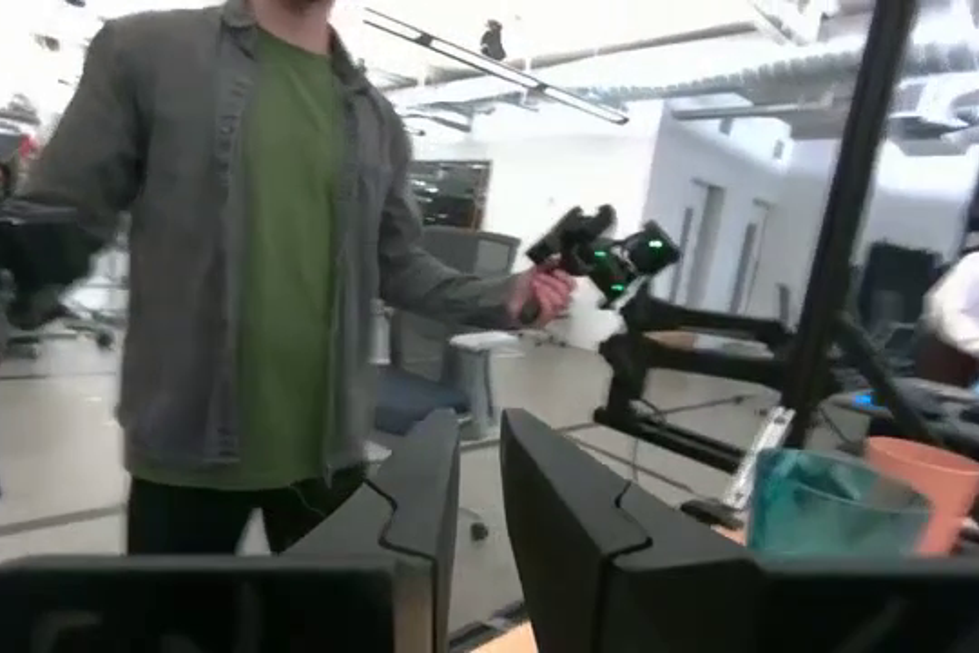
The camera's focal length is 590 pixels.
to point at the teal cup near x=831, y=508 how must the gripper move in left right and up down
Measure in centimetres. Use signs: + is right and down.
=> [20.8, 14.6]
